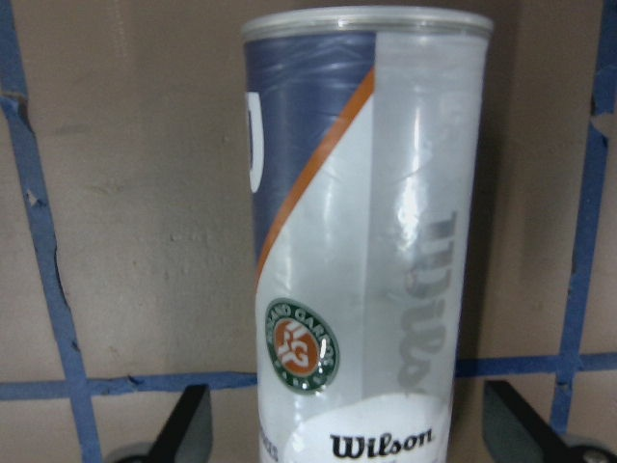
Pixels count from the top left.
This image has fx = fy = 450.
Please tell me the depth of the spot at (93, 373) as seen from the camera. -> 21.0 cm
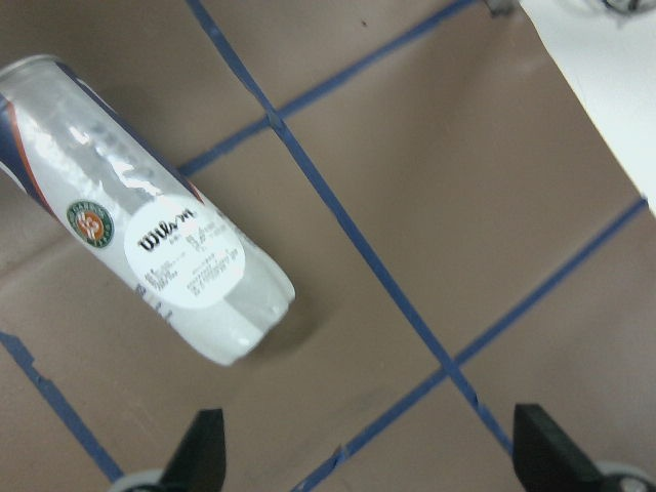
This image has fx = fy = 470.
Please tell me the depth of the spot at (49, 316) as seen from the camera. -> 32.3 cm
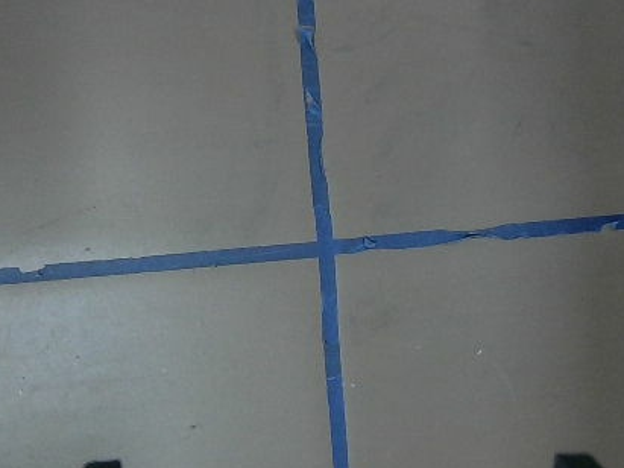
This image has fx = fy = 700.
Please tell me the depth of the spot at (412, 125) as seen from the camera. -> 42.8 cm
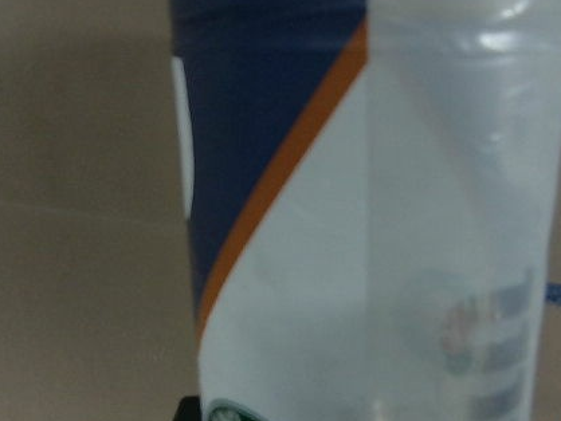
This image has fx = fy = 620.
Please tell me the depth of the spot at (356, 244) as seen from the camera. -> 9.3 cm
